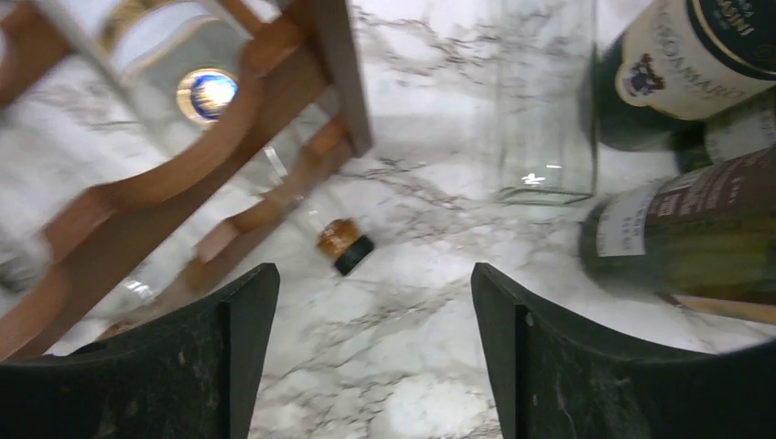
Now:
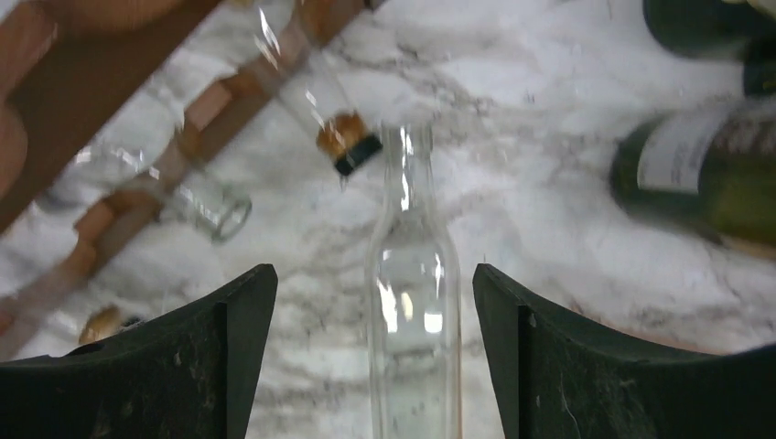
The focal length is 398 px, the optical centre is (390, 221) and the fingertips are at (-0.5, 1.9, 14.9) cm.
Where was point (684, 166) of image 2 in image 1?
[631, 233]
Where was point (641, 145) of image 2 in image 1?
[597, 221]
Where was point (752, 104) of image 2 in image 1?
[678, 177]
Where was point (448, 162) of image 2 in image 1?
[432, 254]
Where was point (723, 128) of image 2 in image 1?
[654, 197]
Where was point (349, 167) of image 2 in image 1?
[347, 267]
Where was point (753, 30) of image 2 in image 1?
[668, 126]
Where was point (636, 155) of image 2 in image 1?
[594, 230]
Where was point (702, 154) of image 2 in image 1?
[642, 220]
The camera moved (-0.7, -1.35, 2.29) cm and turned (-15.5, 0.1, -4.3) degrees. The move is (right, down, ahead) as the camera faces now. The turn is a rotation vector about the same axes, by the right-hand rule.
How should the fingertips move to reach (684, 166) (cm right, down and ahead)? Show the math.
In image 1: (631, 233)
Lens distortion: small
Corrected for the turn = (631, 233) rotated by (15.5, -0.1, 4.3) degrees = (638, 142)
Shift in x = 638 - 684 = -46 px
Pixels from centre = 638 - 390 = 248 px
Depth = (focal length · move right - pixels from centre · move ahead) / shift = (398 · (-0.7) - 248 · 2.29) / (-46) = (-278.6 - 567.92) / (-46) = -846.52 / (-46) = 18.4 cm
Right of the camera ≈ 13.8 cm
Down from the camera ≈ -2.6 cm
From the fingertips = (right, down, depth) - fingertips = (13.8, -2.6, 18.4) - (-0.5, 1.9, 14.9) = (14.3, -4.5, 3.5) cm
Would closing now pinch that exact spot? no
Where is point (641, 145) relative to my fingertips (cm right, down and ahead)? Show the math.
In image 1: (597, 221)
Lens distortion: small
Corrected for the turn = (597, 221) rotated by (15.5, -0.1, 4.3) degrees = (606, 127)
Shift in x = 606 - 641 = -35 px
Pixels from centre = 606 - 390 = 216 px
Depth = (focal length · move right - pixels from centre · move ahead) / shift = (398 · (-0.7) - 216 · 2.29) / (-35) = (-278.6 - 494.64) / (-35) = -773.24 / (-35) = 22.1 cm
Right of the camera ≈ 14.1 cm
Down from the camera ≈ -4.3 cm
From the fingertips = (right, down, depth) - fingertips = (14.1, -4.3, 22.1) - (-0.5, 1.9, 14.9) = (14.6, -6.2, 7.2) cm
Would closing now pinch that exact spot? no
